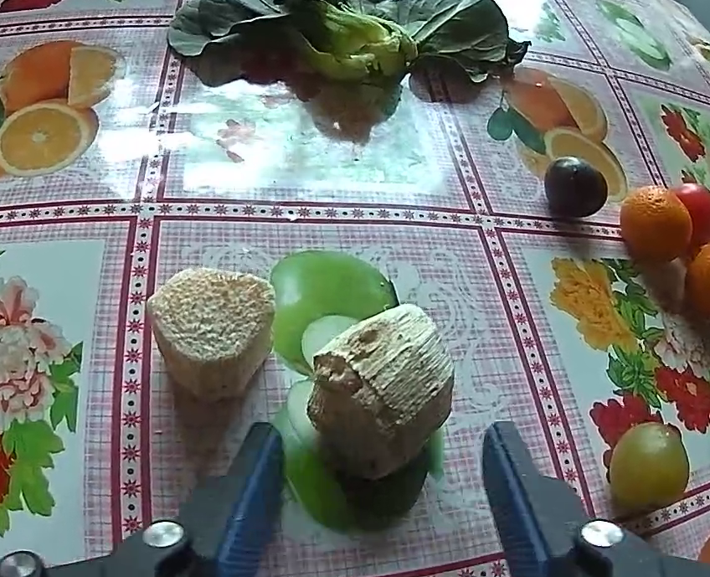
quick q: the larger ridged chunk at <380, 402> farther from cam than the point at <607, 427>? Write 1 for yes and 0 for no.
0
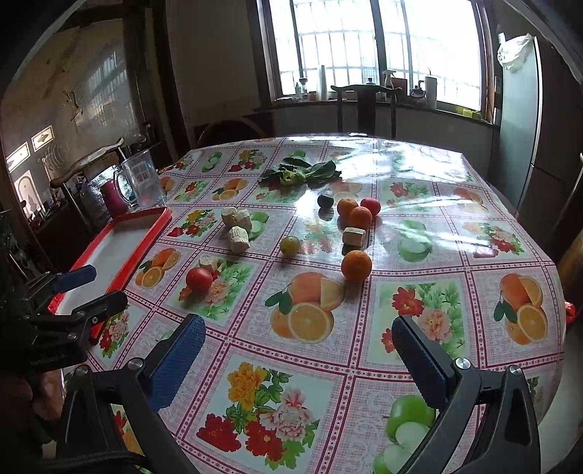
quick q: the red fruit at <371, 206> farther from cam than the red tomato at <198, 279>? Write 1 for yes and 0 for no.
1
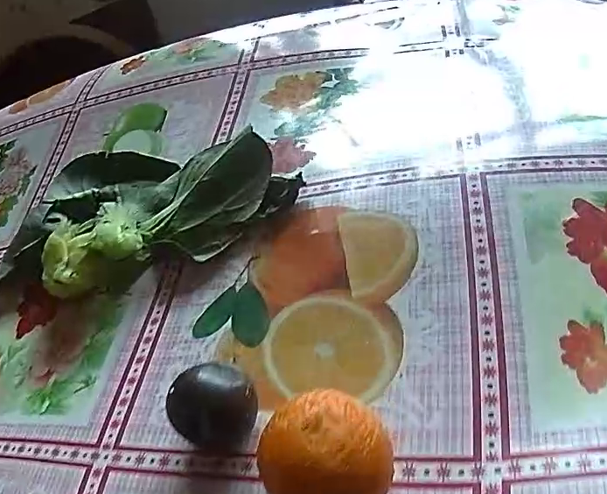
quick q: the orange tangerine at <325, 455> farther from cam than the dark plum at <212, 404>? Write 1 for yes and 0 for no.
0
